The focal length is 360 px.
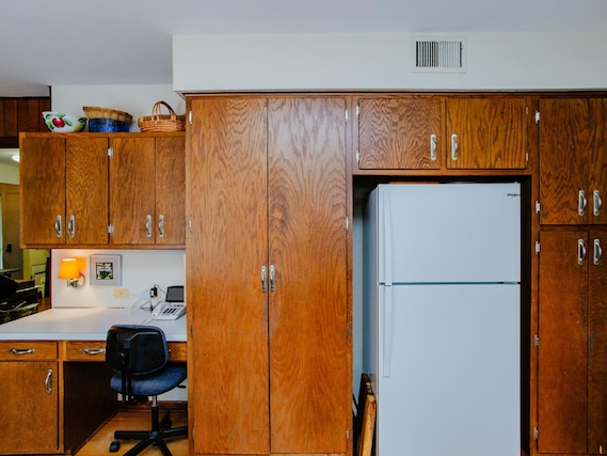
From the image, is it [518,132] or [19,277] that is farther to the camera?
[19,277]

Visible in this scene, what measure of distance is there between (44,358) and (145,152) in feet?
4.72

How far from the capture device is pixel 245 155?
6.98 feet

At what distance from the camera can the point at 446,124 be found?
6.86 feet

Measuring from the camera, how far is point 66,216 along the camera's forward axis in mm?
2553

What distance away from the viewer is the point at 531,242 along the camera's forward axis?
6.81ft

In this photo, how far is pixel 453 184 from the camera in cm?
202

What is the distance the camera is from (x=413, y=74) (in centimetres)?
204

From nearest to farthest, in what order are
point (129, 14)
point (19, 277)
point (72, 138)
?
point (129, 14) → point (72, 138) → point (19, 277)

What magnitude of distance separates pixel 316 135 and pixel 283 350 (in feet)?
4.21

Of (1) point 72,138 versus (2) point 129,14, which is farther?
(1) point 72,138

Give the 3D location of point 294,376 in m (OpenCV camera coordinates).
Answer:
(-0.05, 0.87, 2.12)

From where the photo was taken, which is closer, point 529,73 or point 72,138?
point 529,73

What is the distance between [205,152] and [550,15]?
202cm

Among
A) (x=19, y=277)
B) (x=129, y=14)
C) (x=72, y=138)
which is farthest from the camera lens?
(x=19, y=277)

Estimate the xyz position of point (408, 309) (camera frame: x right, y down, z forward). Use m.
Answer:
(0.59, 0.46, 2.02)

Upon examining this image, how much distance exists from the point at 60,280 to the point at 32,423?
1077mm

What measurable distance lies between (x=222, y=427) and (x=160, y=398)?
102 cm

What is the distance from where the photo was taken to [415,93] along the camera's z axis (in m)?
2.10

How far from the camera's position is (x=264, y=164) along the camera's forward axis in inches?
83.6

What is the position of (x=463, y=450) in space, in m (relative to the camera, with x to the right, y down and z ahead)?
(0.91, 1.26, 2.02)

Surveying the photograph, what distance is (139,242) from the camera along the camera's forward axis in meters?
2.55

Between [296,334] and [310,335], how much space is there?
9cm
